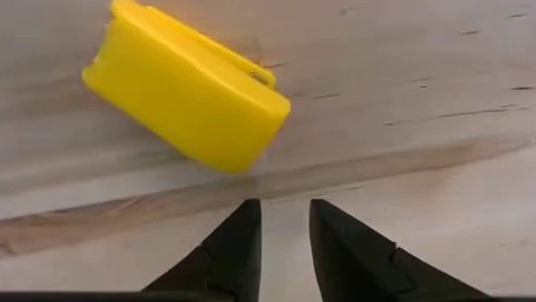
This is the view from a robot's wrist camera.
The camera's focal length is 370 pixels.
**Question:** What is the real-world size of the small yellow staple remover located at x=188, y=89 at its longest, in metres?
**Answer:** Roughly 0.036 metres.

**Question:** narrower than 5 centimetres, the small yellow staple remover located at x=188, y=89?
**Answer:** yes

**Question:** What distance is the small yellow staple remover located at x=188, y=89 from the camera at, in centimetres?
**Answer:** Approximately 6.7 centimetres.

